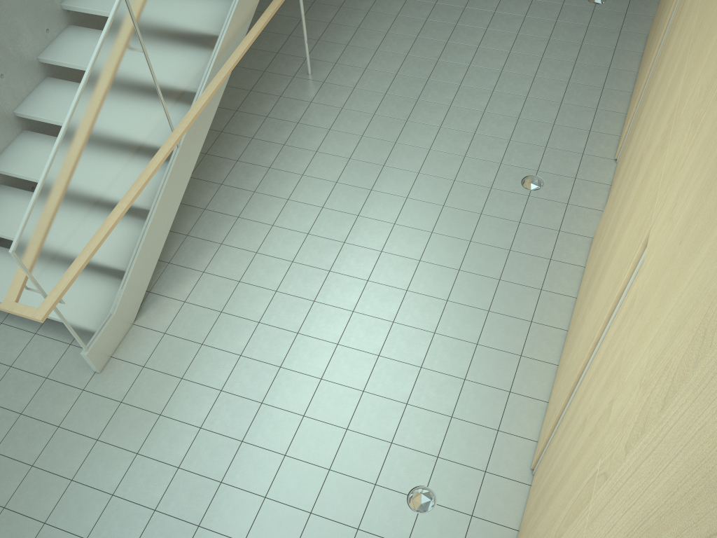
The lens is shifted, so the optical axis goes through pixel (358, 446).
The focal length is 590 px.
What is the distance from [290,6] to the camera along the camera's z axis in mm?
6490

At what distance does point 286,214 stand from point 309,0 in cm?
329

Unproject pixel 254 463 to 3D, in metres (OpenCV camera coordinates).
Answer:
(-0.70, 0.11, 3.99)

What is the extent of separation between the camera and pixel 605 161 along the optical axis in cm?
514

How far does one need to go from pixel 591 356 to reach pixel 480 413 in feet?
4.53

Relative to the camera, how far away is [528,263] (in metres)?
4.66

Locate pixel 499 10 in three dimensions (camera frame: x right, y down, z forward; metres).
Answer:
(1.48, -4.58, 6.25)

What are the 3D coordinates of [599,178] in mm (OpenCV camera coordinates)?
(2046, -2279, 5045)

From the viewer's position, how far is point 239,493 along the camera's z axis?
3.89m

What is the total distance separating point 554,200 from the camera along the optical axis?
195 inches

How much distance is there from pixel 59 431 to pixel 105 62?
236 cm

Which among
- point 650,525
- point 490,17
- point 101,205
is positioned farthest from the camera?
point 490,17

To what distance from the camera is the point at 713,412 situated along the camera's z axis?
0.90 m

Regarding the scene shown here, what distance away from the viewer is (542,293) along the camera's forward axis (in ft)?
14.8

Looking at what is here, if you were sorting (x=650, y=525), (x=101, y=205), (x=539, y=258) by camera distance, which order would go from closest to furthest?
(x=650, y=525), (x=101, y=205), (x=539, y=258)

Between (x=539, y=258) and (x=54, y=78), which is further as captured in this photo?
(x=54, y=78)

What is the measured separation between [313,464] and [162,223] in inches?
89.3

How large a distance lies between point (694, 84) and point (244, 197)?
3.89 m

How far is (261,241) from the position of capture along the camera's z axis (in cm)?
492

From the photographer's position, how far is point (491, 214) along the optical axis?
492 cm

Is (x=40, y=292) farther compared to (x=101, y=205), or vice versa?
(x=101, y=205)

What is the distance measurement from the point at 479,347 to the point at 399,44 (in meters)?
3.84

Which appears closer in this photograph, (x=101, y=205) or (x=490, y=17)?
(x=101, y=205)
